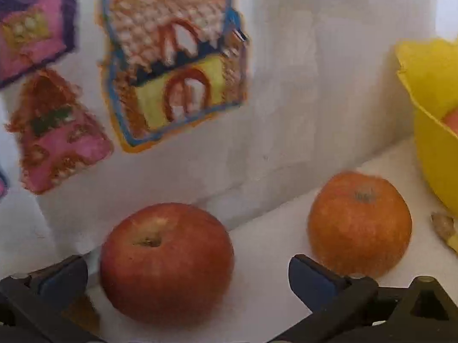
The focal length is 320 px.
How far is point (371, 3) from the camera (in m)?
0.192
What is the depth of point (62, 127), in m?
0.143
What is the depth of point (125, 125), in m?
0.158
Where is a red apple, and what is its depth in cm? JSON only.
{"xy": [166, 265], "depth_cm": 14.1}
